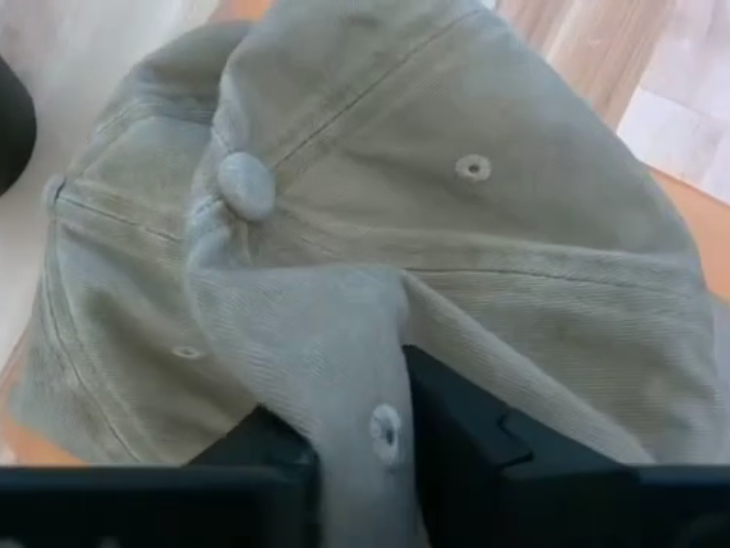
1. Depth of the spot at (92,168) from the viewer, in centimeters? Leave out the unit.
13
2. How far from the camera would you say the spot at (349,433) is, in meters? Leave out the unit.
0.07
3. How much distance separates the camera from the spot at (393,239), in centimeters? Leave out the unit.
12
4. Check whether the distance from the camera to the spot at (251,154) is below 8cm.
no
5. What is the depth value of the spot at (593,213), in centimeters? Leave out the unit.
12
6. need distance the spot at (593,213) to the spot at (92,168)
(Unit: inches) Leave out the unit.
5
